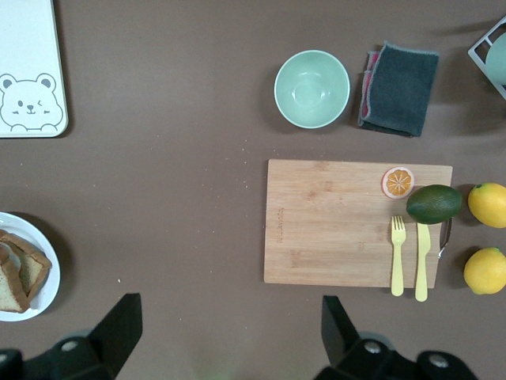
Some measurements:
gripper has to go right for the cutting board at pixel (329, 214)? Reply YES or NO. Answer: YES
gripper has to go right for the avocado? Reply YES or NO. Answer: YES
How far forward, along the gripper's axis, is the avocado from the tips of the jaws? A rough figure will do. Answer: 33 centimeters
